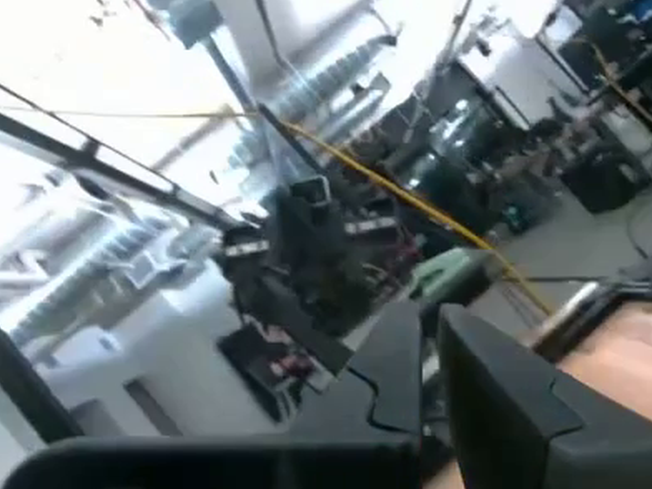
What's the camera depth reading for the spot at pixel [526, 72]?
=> Its depth is about 4.64 m.
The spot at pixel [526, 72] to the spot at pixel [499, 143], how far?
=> Approximately 0.66 m.
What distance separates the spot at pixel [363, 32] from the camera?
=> Maybe 4.38 m.
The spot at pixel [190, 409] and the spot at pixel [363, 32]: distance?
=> I get 3.47 m.
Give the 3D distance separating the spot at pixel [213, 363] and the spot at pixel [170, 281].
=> My estimate is 0.79 m.
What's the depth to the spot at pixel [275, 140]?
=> I'd estimate 4.54 m.
